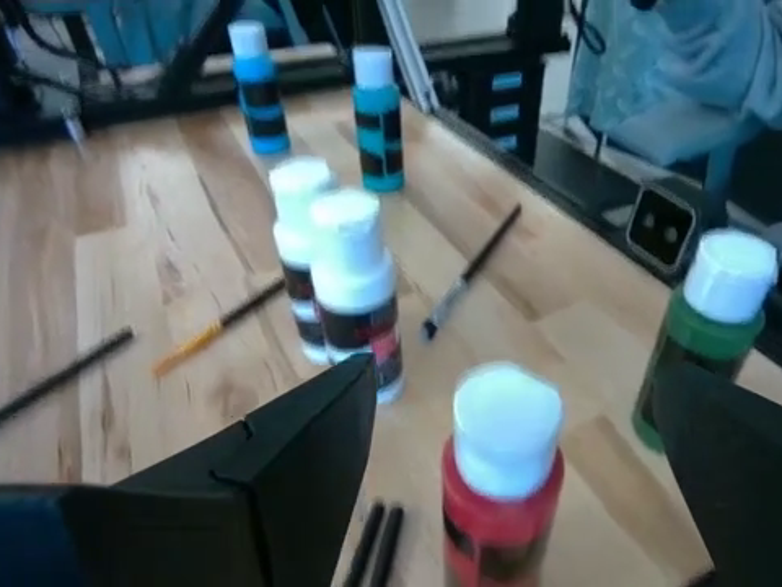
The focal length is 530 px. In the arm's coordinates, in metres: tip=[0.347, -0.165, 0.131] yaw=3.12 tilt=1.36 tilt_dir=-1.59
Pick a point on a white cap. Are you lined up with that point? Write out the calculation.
White cap: pixel (500, 473)
Where the gripper would land if lowered vertically: (515, 463)
Offset right in the picture ~ -0.003 m
Offset up in the picture ~ 0.001 m
Picture right, in the arm's axes = (cos(yaw), sin(yaw)) = (cos(3.12), sin(3.12)) = (-1.000, 0.022)
Picture up, in the arm's axes = (-sin(yaw), cos(yaw)) = (-0.022, -1.000)
Move = offset right * picture right + offset up * picture up = -0.003 * (-1.000, 0.022) + 0.001 * (-0.022, -1.000) = (0.003, -0.001) m
Goal = tip + move = (0.347, -0.165) + (0.003, -0.001) = (0.350, -0.166) m
Distance to move = sqrt(0.003**2 + (-0.001)**2) = 0.003 m
Lined up (within 0.02 m)? 0.003 < 0.02, so yes
